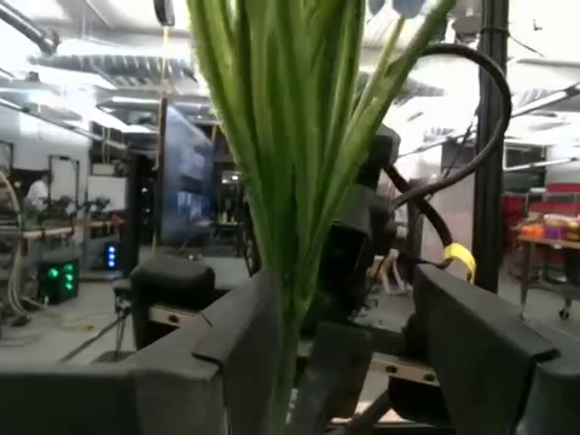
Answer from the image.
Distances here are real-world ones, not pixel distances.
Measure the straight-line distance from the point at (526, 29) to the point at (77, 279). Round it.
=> ~5.4 m
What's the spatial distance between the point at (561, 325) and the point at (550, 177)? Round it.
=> ~2.1 m
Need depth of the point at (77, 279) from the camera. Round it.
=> ~4.8 m
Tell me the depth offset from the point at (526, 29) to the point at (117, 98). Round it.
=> ~1.6 m
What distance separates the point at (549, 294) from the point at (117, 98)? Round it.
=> ~6.1 m
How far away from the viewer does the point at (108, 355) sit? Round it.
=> ~3.1 m
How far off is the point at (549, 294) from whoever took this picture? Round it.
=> ~5.0 m
